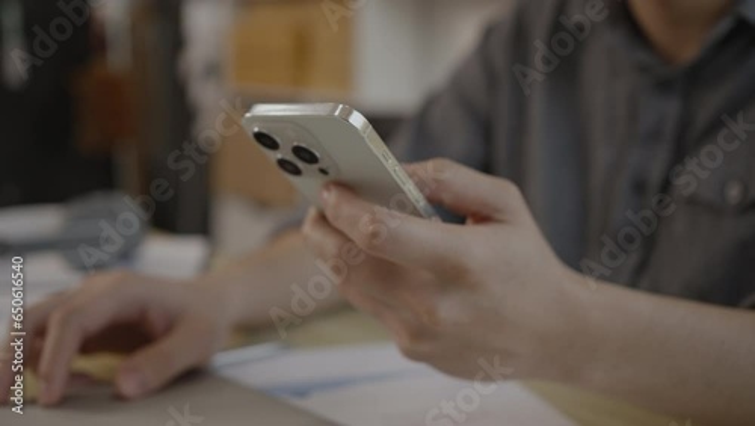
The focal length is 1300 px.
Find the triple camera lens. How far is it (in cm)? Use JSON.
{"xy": [295, 150], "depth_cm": 68.5}
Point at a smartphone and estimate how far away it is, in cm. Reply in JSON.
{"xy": [334, 154], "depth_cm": 67.0}
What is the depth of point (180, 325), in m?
0.865
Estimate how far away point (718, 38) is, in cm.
98.9
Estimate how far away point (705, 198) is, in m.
0.992
